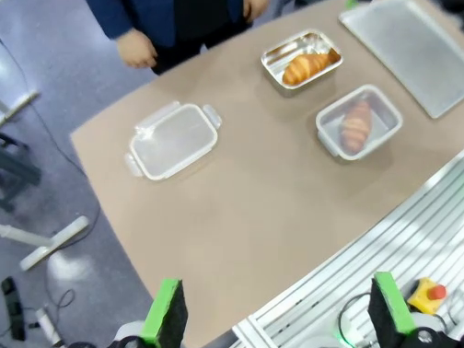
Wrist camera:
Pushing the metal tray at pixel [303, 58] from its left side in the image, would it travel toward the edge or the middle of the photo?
the edge
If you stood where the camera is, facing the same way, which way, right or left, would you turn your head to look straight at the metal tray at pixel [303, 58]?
right
